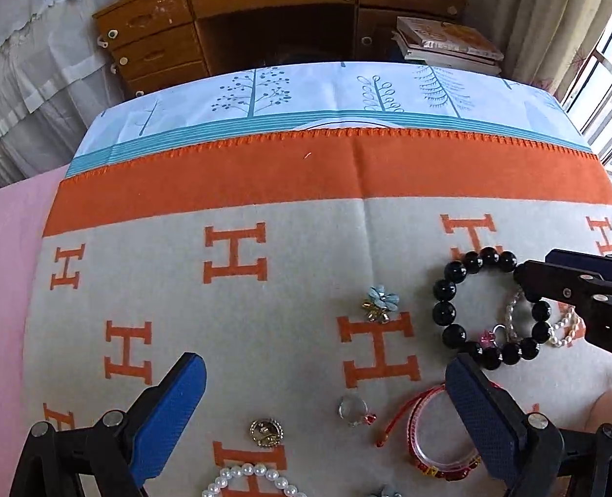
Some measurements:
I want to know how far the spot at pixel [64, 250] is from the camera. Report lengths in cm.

About 22.2 centimeters

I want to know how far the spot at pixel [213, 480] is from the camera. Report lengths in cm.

About 13.9 centimeters

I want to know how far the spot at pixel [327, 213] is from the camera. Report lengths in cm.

About 21.4 centimeters

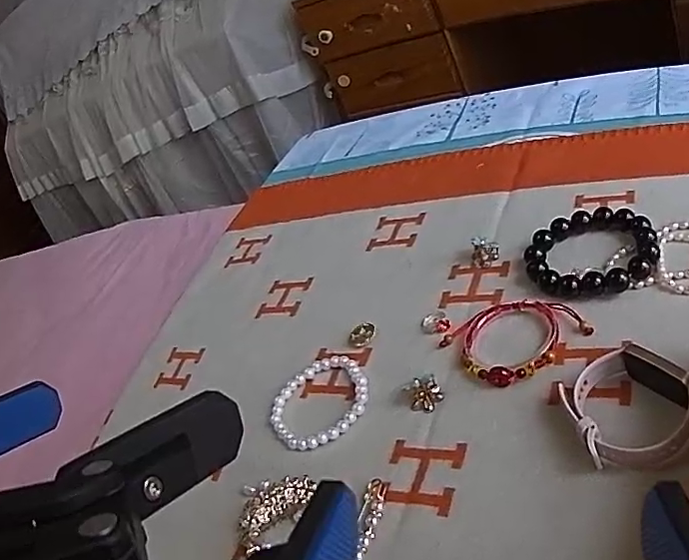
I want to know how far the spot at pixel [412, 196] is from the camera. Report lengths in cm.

About 54.4 centimeters

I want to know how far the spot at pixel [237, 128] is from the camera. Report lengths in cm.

About 160.1 centimeters

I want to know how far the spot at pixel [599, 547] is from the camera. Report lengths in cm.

About 23.8 centimeters

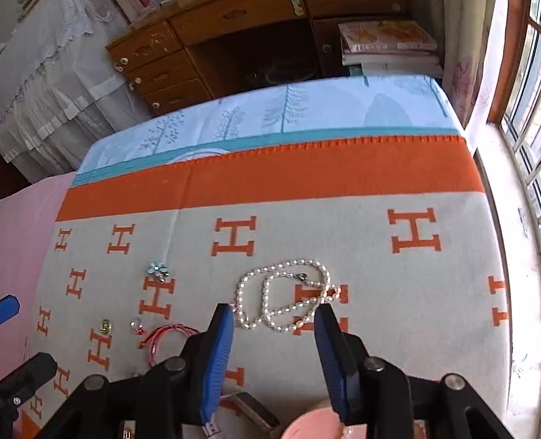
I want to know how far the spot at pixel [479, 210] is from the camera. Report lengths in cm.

About 21.3 centimeters

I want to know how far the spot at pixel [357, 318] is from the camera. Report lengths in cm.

About 20.7 centimeters

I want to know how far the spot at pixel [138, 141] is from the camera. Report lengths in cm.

About 44.4 centimeters

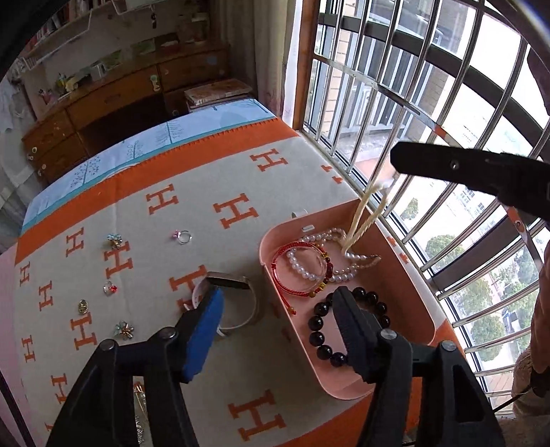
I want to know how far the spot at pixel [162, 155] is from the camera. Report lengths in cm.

About 34.6 centimeters

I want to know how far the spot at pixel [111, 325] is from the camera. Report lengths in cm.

About 18.3 centimeters

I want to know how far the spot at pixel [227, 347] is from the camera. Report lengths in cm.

About 18.7 centimeters

